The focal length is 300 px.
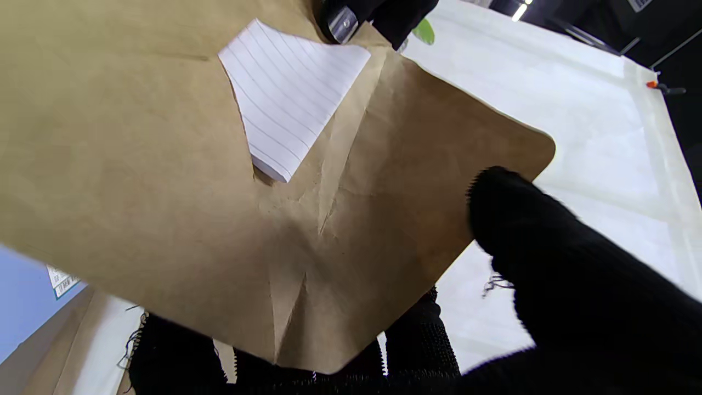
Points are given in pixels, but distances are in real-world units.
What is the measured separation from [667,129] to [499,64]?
0.499 m

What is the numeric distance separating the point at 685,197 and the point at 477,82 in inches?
21.97

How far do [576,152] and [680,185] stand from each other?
0.282 metres

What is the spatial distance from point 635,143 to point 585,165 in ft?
0.706

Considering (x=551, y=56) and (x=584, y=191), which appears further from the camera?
(x=551, y=56)

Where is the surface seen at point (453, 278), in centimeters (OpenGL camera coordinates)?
(18.1, -13.7, -50.3)

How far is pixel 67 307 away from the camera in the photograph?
0.375 m

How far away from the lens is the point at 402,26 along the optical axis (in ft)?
0.576

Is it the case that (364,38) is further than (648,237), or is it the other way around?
(648,237)

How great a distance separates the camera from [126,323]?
419mm

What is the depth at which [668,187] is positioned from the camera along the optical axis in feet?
2.295

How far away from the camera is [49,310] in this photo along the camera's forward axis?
0.309 m

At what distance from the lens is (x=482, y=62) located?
804 mm

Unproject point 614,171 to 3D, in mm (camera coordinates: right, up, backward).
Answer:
(627, 61, -691)

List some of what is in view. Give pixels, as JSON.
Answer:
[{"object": "letter", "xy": [290, 93]}]

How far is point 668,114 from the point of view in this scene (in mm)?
845

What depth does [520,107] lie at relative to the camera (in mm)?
746
